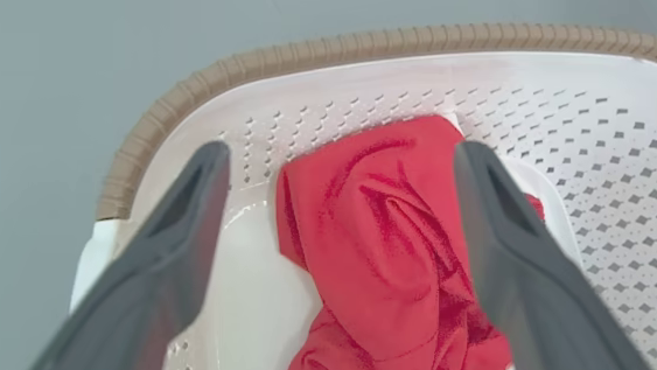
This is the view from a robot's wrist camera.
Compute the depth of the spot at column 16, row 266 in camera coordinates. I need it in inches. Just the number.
12.1
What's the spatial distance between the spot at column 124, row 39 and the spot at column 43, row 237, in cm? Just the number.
12.5
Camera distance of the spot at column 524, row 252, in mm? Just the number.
85
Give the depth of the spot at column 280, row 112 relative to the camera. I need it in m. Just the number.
0.244
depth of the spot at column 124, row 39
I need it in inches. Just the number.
13.4
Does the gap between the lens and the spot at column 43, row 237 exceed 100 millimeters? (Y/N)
Y
